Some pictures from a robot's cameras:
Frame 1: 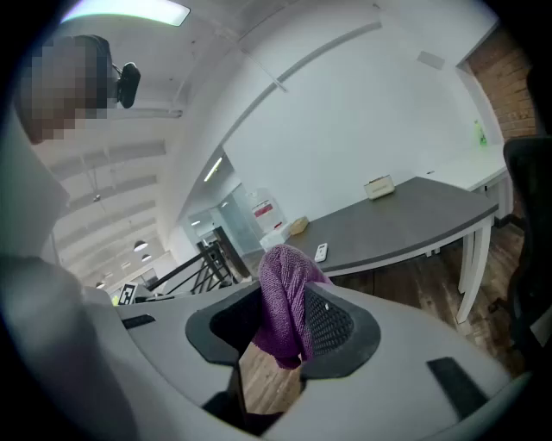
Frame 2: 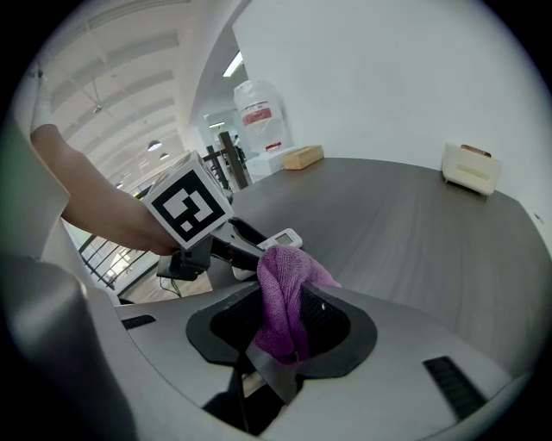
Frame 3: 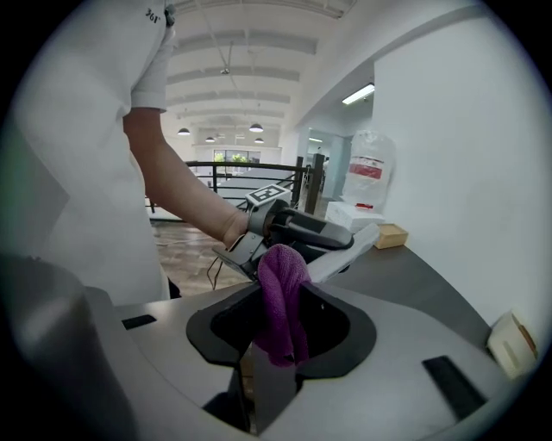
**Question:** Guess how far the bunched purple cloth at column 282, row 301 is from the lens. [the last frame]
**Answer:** Its depth is about 4 inches.

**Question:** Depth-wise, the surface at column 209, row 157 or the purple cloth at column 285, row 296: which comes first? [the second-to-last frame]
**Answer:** The purple cloth at column 285, row 296, I think.

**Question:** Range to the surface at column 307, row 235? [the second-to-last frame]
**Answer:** Somewhere near 10 inches.

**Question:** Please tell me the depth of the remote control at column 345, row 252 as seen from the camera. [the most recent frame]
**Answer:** 5 inches or so.

